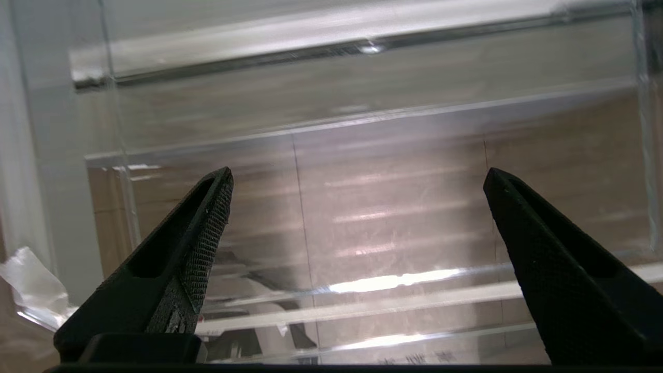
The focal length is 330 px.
### Estimate the distance from the camera to the surface at (529, 28). In m, please.
0.287 m

### Estimate the distance from the camera to the surface at (444, 94). In m, please.
0.295 m

### Estimate the distance from the camera to the surface at (421, 39). In m, please.
0.292 m

### Estimate the distance from the camera to the surface at (273, 116). In m, please.
0.301 m

### Estimate the distance from the camera to the surface at (190, 149). In m, please.
0.307 m

### Estimate the distance from the camera to the surface at (411, 98). In m, please.
0.296 m

